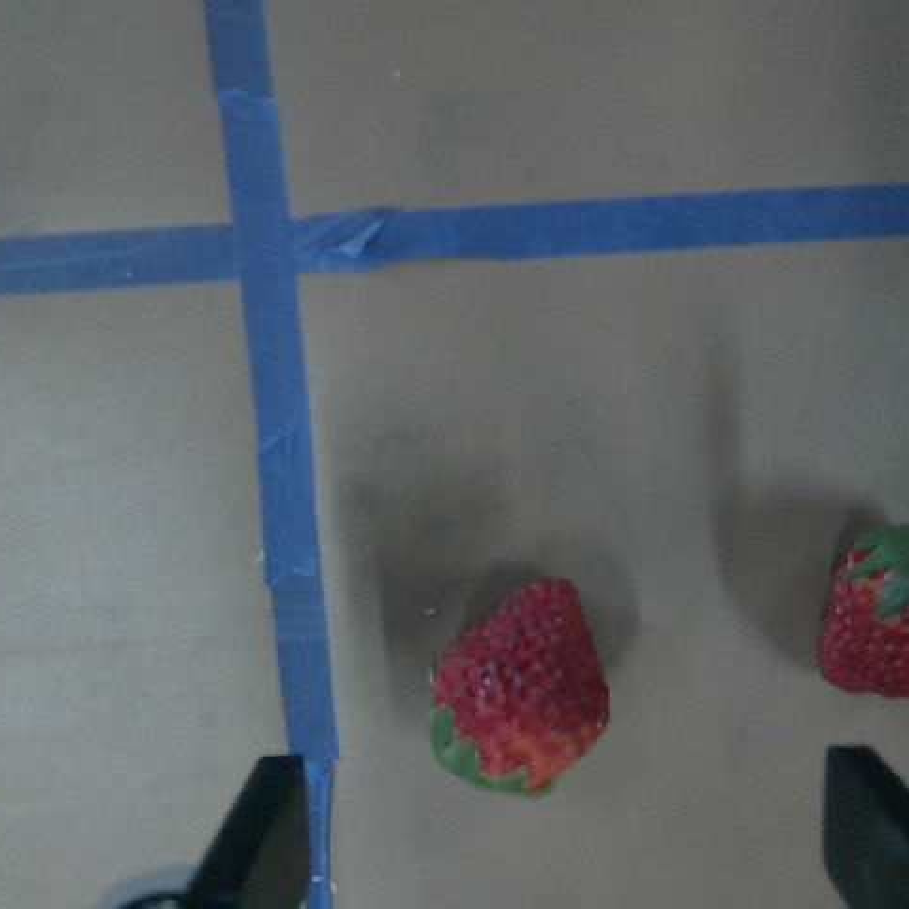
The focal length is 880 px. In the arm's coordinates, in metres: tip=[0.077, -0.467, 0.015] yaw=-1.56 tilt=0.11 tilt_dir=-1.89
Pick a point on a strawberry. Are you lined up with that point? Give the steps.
Strawberry: at (517, 690)
Going straight down, the gripper lands at: (560, 774)
Error right in the picture ≈ -0.008 m
Error up in the picture ≈ 0.019 m
Picture right, in the arm's axes = (cos(yaw), sin(yaw)) = (cos(-1.56), sin(-1.56)) = (0.011, -1.000)
Picture up, in the arm's axes = (-sin(yaw), cos(yaw)) = (1.000, 0.011)
Move = error right × picture right + error up × picture up = -0.008 × (0.011, -1.000) + 0.019 × (1.000, 0.011) = (0.019, 0.008) m
Goal = tip + move = (0.077, -0.467) + (0.019, 0.008) = (0.096, -0.459) m
Distance to move = √(0.019² + 0.008²) = 0.021 m
Lined up (within 0.02 m)? 0.021 ≥ 0.02, so no
